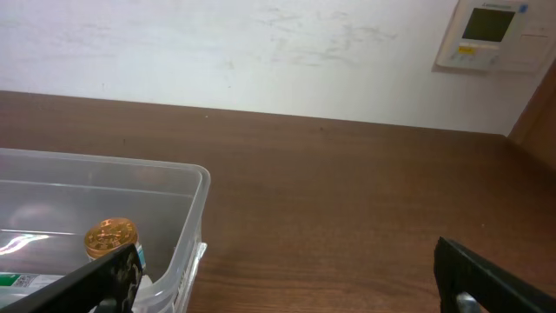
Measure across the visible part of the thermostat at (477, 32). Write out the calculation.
Physical size ≈ 13.6 cm
Opposite edges: (448, 30), (518, 37)
Apparent size = sqrt((518 - 448)^2 + (37 - 30)^2) = 70 px
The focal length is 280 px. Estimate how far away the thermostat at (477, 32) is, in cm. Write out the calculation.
Depth = focal length * physical size / apparent size = 280 * 13.6 / 70 = 54.4 cm
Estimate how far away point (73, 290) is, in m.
0.064
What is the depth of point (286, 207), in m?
0.373
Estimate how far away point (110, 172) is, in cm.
26.0
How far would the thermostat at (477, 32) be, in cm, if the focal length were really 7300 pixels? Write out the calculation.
Depth = focal length * physical size / apparent size = 7300 * 13.6 / 70 = 1418.3 cm
